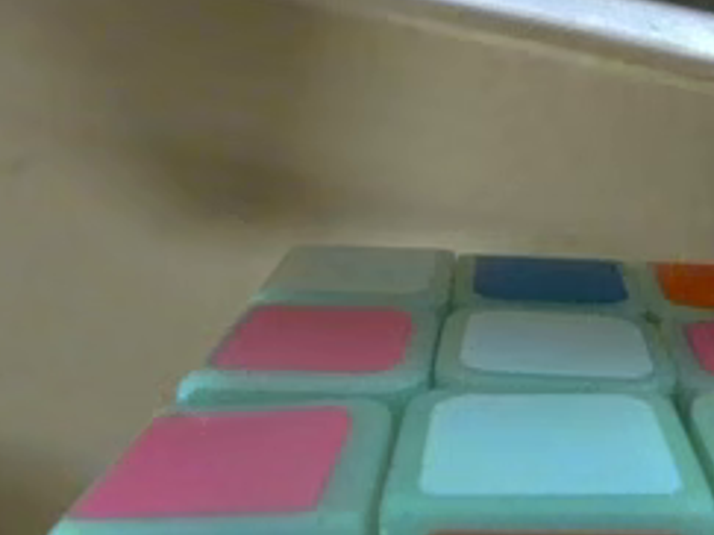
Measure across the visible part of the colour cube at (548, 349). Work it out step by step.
Real span ≈ 1.9 cm
Opposite edges: (439, 348), (662, 352)
Span in pixels = sqrt((662 - 439)^2 + (352 - 348)^2) = 223 px
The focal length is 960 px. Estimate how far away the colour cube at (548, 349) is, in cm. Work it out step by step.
Distance from the camera = focal length * real span / span in pixels = 960 * 1.9 / 223 = 8.2 cm
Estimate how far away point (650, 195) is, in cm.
16.6
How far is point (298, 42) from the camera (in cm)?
16.7
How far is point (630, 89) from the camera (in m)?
0.163
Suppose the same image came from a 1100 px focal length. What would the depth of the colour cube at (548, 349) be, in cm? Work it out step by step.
Distance from the camera = focal length * real span / span in pixels = 1100 * 1.9 / 223 = 9.4 cm
